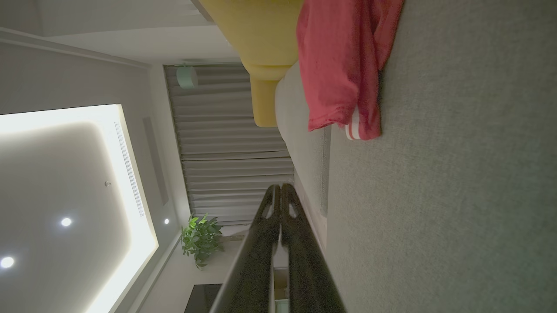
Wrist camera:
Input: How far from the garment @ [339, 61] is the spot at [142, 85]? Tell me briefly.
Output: Approximately 3.82 meters.
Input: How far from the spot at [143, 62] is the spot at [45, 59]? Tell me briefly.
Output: Approximately 1.44 meters.
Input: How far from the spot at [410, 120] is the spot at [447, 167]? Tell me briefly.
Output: Approximately 0.05 meters.
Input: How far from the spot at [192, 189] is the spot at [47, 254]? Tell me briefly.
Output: Approximately 2.28 meters.
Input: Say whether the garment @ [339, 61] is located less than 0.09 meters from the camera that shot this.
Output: Nope.
